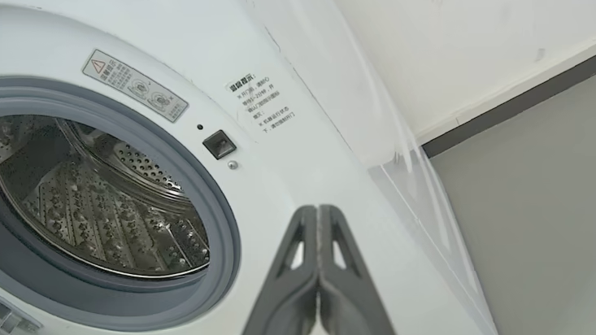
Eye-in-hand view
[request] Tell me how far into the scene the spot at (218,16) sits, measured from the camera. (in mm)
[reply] 283 mm, roughly.
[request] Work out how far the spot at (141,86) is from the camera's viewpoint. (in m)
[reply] Around 0.337 m.
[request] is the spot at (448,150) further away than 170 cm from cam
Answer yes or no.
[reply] no
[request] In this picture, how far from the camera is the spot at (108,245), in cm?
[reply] Approximately 76.2 cm.
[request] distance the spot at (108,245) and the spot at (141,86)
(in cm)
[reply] My estimate is 52.8 cm.
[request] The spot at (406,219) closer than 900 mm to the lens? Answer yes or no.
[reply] yes
